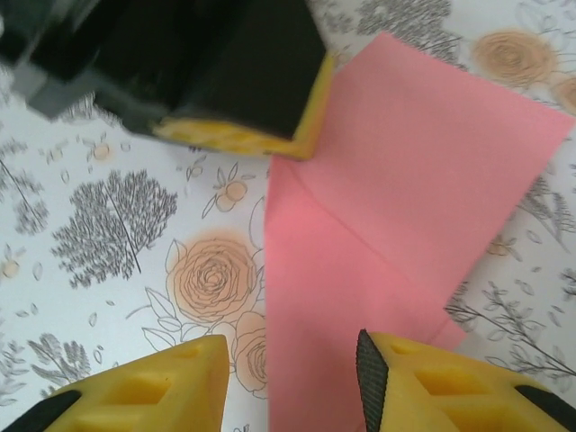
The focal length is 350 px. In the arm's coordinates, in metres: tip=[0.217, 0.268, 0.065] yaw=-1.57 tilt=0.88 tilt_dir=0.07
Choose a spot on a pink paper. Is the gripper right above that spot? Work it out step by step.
Pink paper: pixel (430, 152)
Going straight down, the gripper lands at: (305, 358)
Gap right in the picture ≈ 0.062 m
Gap up in the picture ≈ 0.086 m
Picture right, in the arm's axes = (cos(yaw), sin(yaw)) = (cos(-1.57), sin(-1.57)) = (0.001, -1.000)
Picture up, in the arm's axes = (-sin(yaw), cos(yaw)) = (1.000, 0.001)
Move = gap right × picture right + gap up × picture up = 0.062 × (0.001, -1.000) + 0.086 × (1.000, 0.001) = (0.086, -0.062) m
Goal = tip + move = (0.217, 0.268) + (0.086, -0.062) = (0.303, 0.206) m
Distance to move = √(0.086² + (-0.062)²) = 0.106 m
Lined up (within 0.02 m)? 0.106 ≥ 0.02, so no
